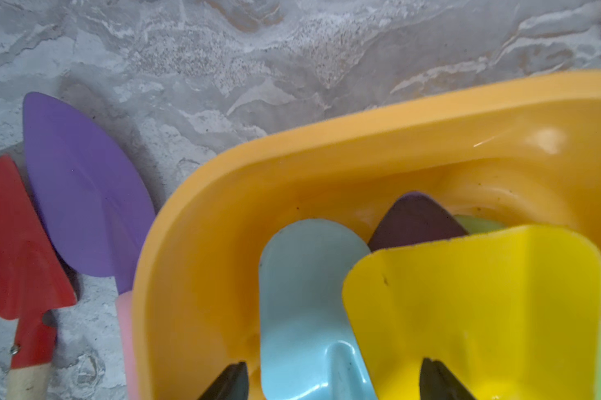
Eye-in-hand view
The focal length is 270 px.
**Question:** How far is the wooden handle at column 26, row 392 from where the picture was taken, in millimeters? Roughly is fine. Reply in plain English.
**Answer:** About 156 millimeters from the camera.

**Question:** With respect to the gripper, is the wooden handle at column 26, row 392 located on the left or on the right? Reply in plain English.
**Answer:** That's left.

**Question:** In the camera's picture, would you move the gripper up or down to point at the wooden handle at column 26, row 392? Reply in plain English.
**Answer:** It has to go down to point at the wooden handle at column 26, row 392.

